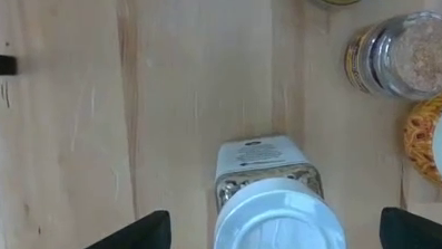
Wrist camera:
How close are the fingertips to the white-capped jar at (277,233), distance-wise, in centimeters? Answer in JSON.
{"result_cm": 0.7}
